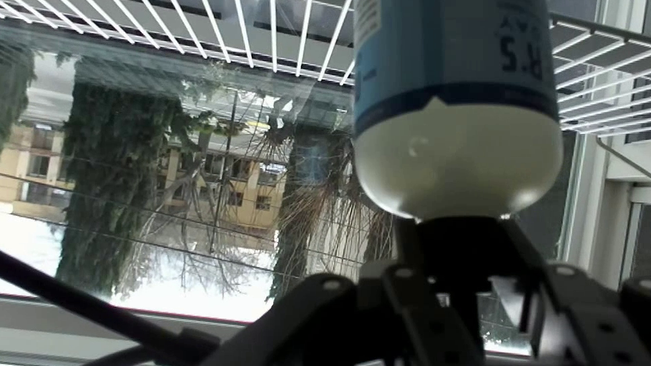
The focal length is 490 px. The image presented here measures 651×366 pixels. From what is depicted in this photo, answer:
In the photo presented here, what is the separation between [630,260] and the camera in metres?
0.600

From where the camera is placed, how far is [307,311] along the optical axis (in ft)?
0.356

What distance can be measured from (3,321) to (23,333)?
25mm

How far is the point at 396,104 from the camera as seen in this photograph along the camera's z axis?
141 millimetres

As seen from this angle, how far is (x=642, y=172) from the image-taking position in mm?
514

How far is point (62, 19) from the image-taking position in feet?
1.664

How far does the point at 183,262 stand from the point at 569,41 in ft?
1.591

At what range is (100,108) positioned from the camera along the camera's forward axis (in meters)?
0.605

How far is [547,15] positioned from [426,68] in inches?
1.89

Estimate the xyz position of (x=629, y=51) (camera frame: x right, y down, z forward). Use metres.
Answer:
(0.207, -0.090, 0.325)

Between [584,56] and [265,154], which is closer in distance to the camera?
[584,56]

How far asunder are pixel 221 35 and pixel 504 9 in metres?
0.373

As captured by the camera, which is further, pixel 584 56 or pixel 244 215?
pixel 244 215

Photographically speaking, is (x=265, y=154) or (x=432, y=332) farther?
(x=265, y=154)

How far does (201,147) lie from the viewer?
24.26 inches

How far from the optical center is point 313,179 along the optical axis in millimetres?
628

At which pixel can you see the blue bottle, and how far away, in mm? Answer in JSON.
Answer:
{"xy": [457, 88], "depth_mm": 133}

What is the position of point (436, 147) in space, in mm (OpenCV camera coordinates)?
(31, -10, 136)
